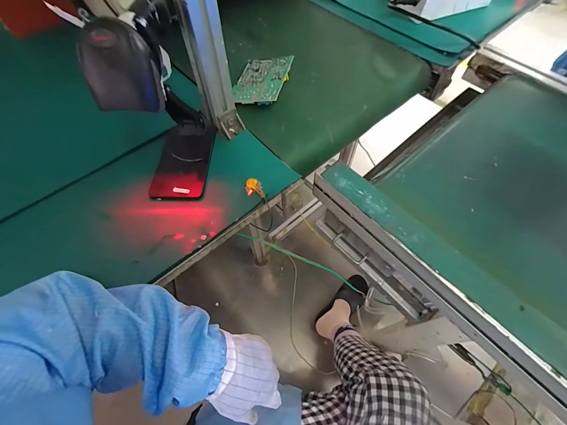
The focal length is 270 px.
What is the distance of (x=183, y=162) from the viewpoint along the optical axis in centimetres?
42.6

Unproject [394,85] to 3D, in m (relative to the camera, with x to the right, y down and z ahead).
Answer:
(0.224, -0.257, 0.552)

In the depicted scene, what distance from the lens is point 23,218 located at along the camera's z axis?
405 mm

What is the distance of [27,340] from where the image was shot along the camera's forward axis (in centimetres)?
22.6

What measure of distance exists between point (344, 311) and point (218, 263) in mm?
705

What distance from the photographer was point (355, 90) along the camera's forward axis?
530 mm

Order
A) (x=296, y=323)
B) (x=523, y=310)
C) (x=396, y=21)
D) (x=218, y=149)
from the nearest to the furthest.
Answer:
(x=523, y=310)
(x=218, y=149)
(x=396, y=21)
(x=296, y=323)

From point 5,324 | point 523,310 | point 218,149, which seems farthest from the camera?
point 218,149

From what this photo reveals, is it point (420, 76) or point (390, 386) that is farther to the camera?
point (420, 76)

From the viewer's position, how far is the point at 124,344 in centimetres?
27.0

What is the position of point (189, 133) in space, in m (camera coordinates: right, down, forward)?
(-0.160, -0.135, 0.463)

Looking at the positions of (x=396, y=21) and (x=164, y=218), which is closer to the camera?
(x=164, y=218)

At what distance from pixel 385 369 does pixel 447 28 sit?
697 mm

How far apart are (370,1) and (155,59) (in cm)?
62.3

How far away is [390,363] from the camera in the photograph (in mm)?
522

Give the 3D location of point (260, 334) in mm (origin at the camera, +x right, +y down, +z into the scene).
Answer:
(-88, 475, 1062)

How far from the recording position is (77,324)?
0.264 metres

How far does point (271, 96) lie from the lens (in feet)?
1.567

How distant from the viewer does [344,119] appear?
0.502 meters

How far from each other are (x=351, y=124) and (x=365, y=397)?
0.482 m

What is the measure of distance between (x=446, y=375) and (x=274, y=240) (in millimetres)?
802

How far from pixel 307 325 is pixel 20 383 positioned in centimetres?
97.0

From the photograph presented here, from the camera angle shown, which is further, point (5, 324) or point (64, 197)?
point (64, 197)
